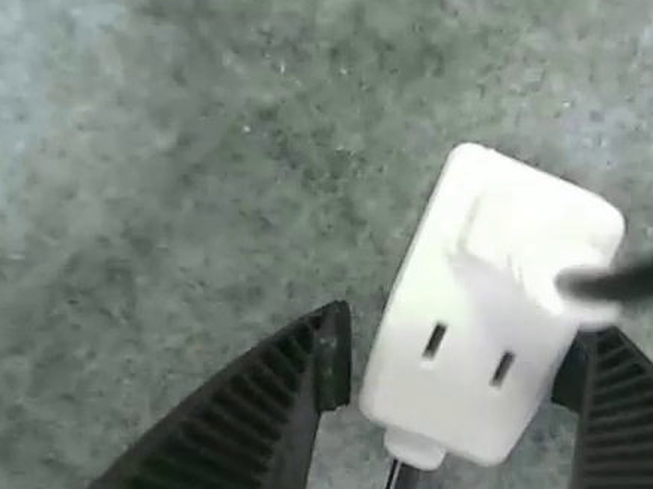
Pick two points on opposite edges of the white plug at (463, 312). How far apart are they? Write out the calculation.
Actual size ≈ 3.1 cm
Edge pixels: (395, 284), (562, 354)
Apparent size = √((562 - 395)² + (354 - 284)²) = 181 px
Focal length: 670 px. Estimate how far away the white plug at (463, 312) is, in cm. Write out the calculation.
Distance = focal length × actual size / apparent size = 670 × 3.1 / 181 = 11.5 cm
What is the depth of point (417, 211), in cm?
12.4
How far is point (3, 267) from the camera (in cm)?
12.8
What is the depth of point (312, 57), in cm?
12.0
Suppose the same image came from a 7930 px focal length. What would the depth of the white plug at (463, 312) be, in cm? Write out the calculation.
Distance = focal length × actual size / apparent size = 7930 × 3.1 / 181 = 135.8 cm
